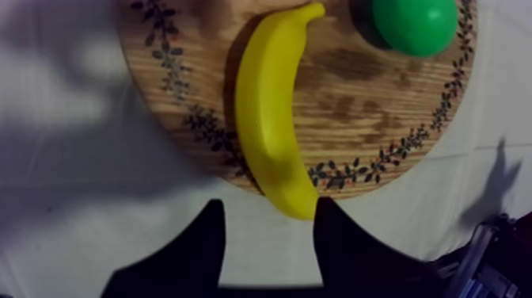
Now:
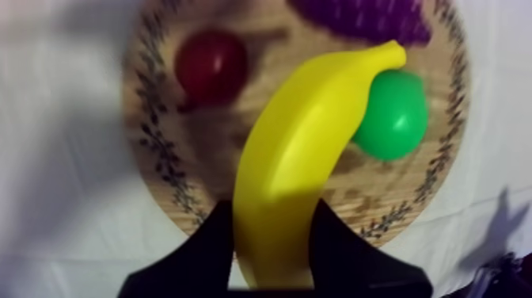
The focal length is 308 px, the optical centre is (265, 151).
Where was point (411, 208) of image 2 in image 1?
[428, 134]
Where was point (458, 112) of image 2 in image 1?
[468, 40]
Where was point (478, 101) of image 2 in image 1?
[481, 40]
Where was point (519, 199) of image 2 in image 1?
[514, 154]
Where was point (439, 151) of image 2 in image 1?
[453, 76]
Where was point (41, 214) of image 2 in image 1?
out of view
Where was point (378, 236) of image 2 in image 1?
[397, 163]
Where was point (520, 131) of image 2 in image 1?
[515, 82]
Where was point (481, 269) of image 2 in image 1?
[480, 227]
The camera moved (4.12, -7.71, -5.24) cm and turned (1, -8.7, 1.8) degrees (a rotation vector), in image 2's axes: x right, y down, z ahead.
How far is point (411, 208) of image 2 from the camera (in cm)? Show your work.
Same point in image 1: (428, 134)
Lens distortion: too large to triangulate
Estimated depth ≈ 29.1 cm
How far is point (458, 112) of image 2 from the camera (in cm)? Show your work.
Same point in image 1: (468, 40)
Lens distortion: too large to triangulate
Estimated depth ≈ 26.6 cm
